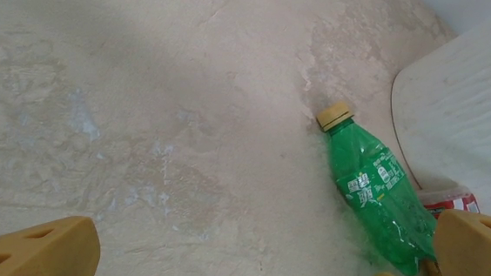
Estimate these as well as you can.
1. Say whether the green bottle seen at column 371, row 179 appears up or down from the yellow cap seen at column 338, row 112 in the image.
Down.
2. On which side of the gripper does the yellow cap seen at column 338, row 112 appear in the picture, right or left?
Right.
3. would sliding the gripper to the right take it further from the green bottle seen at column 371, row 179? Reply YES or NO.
NO.
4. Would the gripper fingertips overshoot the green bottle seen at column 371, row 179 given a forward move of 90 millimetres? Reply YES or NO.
NO.
